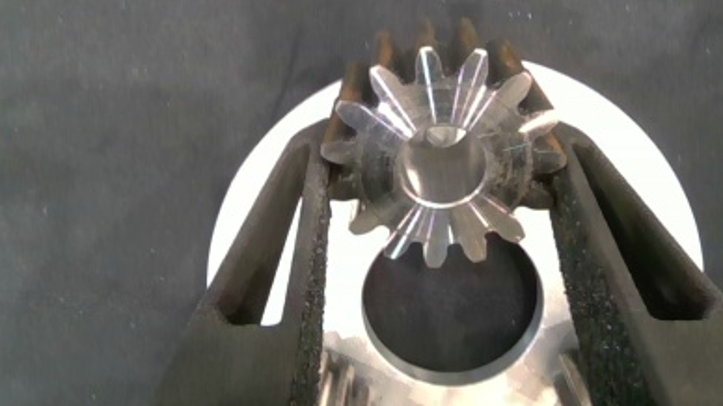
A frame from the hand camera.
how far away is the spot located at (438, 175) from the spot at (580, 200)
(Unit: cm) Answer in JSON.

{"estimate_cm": 2.3}

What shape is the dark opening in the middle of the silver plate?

Round

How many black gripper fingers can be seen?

There are two black gripper fingers.

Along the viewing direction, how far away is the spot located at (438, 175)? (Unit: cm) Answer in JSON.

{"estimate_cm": 10.2}

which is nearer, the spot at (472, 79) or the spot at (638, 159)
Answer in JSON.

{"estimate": "spot at (472, 79)"}

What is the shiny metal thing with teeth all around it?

A metal gear

